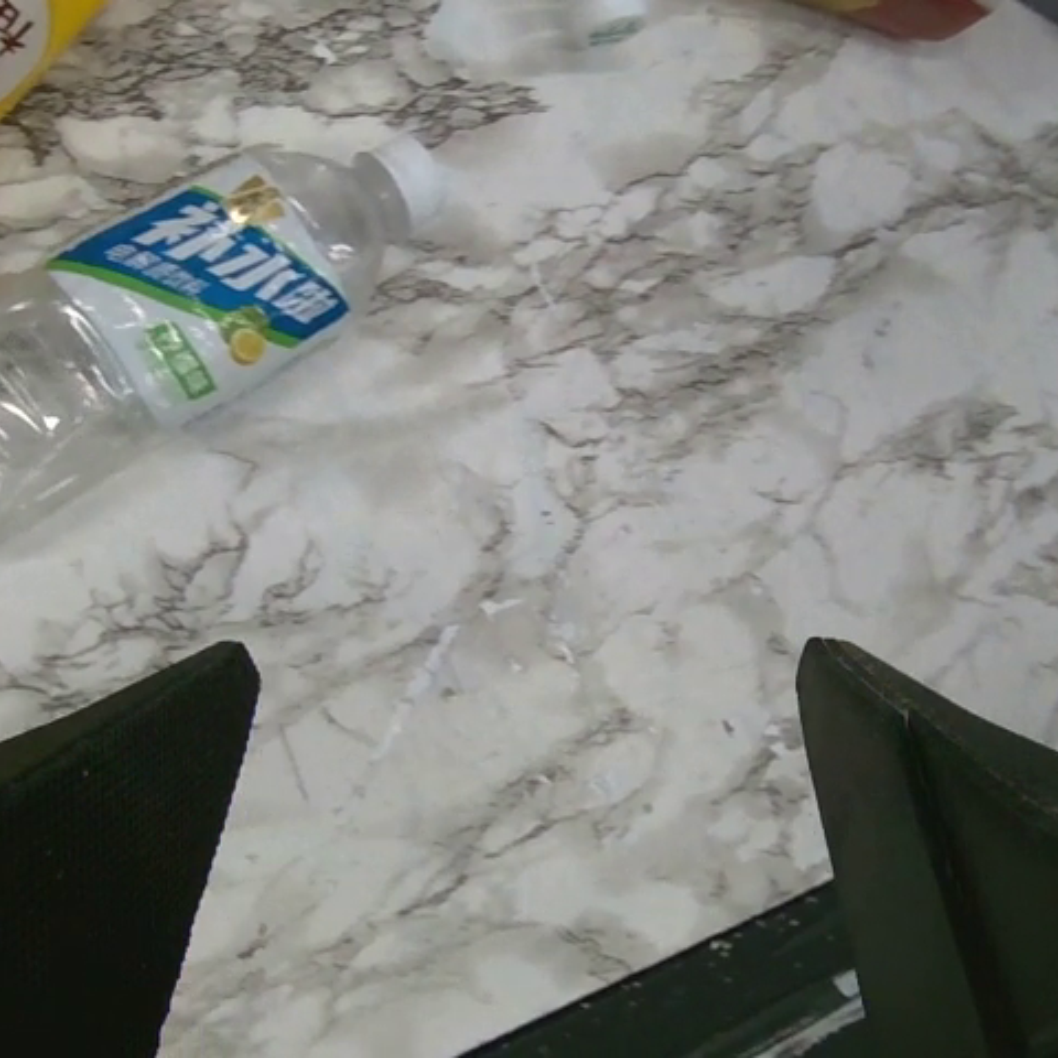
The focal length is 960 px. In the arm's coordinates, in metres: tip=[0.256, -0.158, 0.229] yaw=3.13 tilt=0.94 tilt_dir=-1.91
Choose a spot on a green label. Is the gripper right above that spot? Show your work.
Green label: pixel (168, 342)
Spot straight below the gripper: (298, 585)
Offset right in the image ≈ -0.047 m
Offset up in the image ≈ 0.074 m
Image right, in the arm's axes = (cos(yaw), sin(yaw)) = (cos(3.13), sin(3.13)) = (-1.000, 0.012)
Image up, in the arm's axes = (-sin(yaw), cos(yaw)) = (-0.012, -1.000)
Move = offset right × image right + offset up × image up = -0.047 × (-1.000, 0.012) + 0.074 × (-0.012, -1.000) = (0.046, -0.075) m
New position = tip + move = (0.256, -0.158) + (0.046, -0.075) = (0.302, -0.233) m
Distance to move = √(0.046² + (-0.075)²) = 0.088 m
Lined up (within 0.02 m)? 0.088 ≥ 0.02, so no
